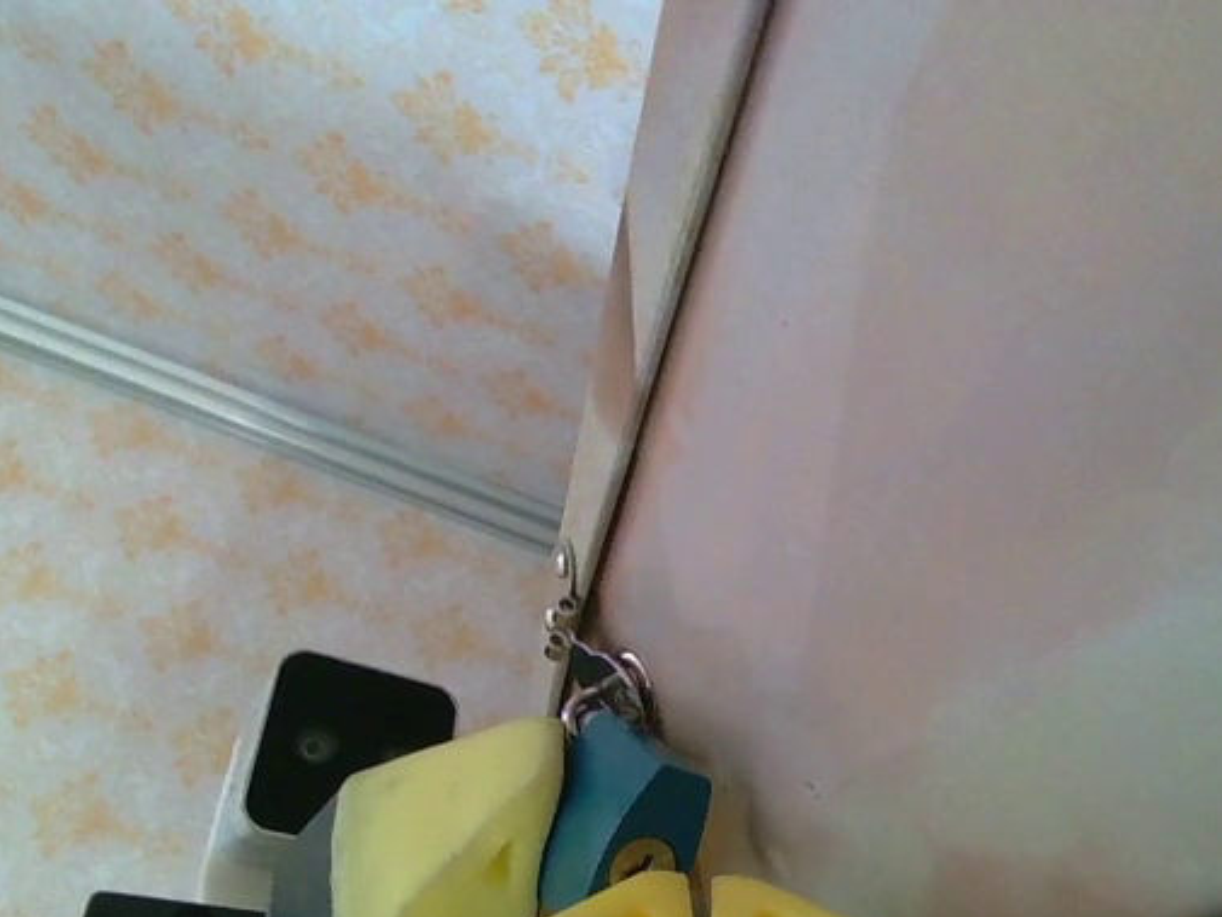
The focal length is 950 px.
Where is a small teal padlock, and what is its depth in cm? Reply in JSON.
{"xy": [632, 811], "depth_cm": 10.9}
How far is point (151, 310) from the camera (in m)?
0.713
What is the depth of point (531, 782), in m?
0.118
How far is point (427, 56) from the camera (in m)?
0.463
